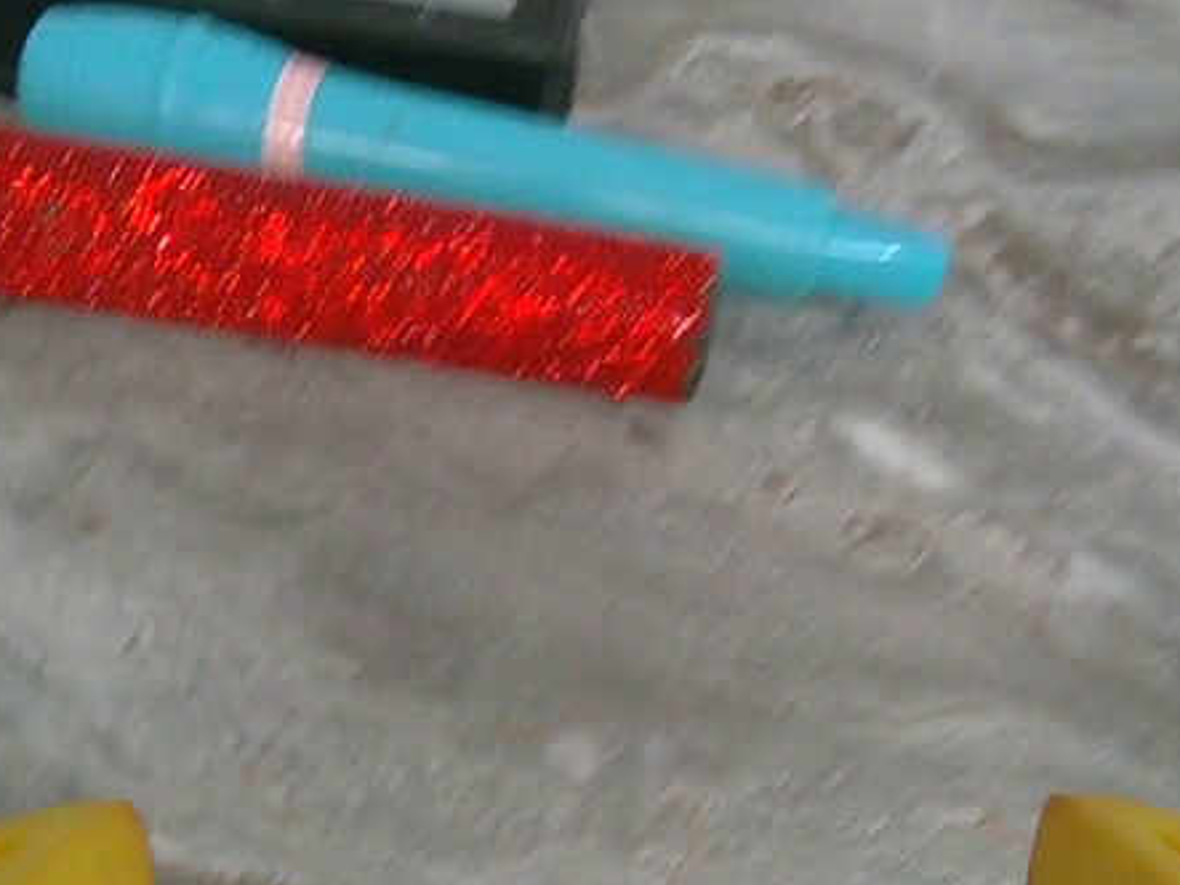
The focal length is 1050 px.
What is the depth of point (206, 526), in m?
0.237
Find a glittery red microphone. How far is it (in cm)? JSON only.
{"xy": [278, 254], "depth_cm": 23.3}
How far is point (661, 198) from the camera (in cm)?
26.1
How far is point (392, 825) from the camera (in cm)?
21.0
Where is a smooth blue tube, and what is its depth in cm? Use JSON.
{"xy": [480, 150], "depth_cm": 25.7}
